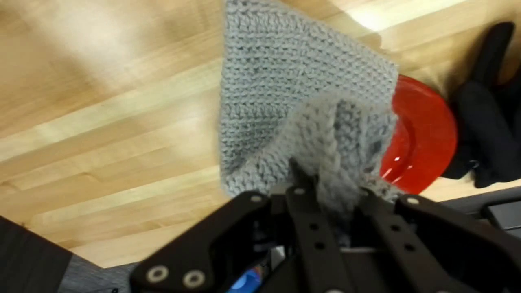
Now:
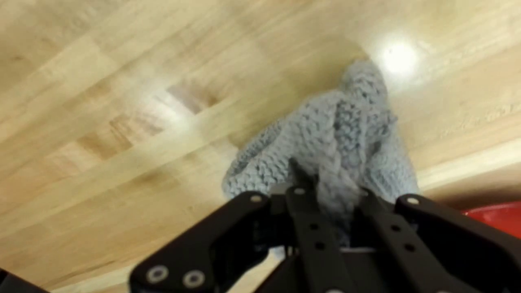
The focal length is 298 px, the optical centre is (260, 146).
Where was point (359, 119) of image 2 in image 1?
moved
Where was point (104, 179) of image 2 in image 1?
out of view
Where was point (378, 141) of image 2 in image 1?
moved
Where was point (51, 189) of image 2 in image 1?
out of view
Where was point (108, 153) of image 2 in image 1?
out of view
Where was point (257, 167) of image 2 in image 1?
moved
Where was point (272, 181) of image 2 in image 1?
moved
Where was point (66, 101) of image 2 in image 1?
out of view
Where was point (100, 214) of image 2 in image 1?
out of view
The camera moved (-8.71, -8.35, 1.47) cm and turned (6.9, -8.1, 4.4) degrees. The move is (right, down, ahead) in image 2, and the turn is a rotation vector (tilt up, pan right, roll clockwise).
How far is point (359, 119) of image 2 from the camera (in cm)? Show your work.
In image 1: it moved, so can't triangulate
Estimated depth ≈ 13.6 cm
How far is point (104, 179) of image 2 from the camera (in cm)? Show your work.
In image 1: out of view, so can't triangulate
Estimated depth ≈ 26.1 cm
